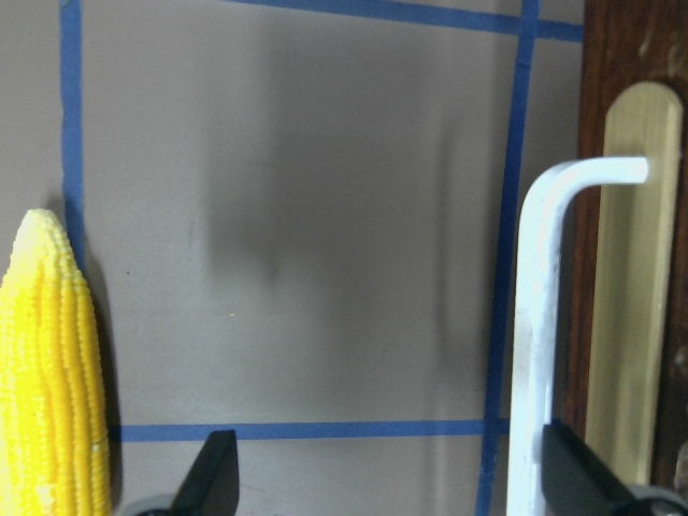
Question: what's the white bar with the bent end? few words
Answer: A white handle

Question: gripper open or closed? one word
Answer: Open

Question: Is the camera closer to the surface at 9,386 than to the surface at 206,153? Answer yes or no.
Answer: yes

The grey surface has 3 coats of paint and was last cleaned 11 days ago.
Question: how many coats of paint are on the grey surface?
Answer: The grey surface has 3 coats of paint.

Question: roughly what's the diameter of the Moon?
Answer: The Moon is about 3,474 km in diameter.

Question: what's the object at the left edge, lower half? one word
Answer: Corn

